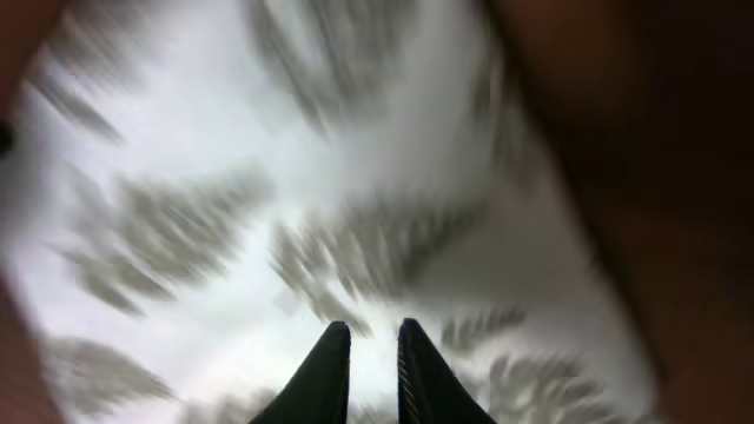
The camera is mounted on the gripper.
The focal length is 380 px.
(1) Is the fabric @ (278,170) still farther away than 1.9cm along the line the tool tip is pointing?
Solution: yes
(2) Right or left: which way to slide the gripper toward the fabric @ (278,170)?
Solution: To line up with the fabric @ (278,170), the gripper must shift left.
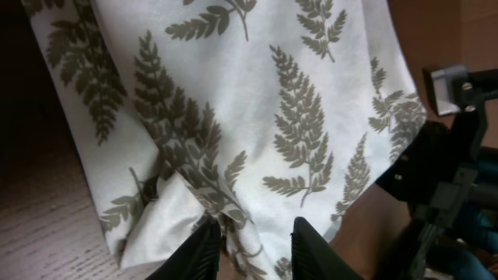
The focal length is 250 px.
(3) Is the fabric @ (267,89) still farther away than 3cm along the line the tool tip is pointing?
Solution: yes
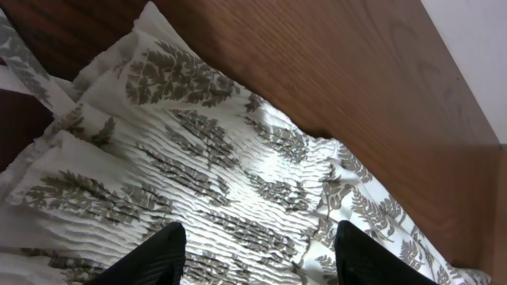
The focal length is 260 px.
(4) Is the fabric @ (169,149) still farther away than 10cm along the line the tool tip is pointing?
Solution: no
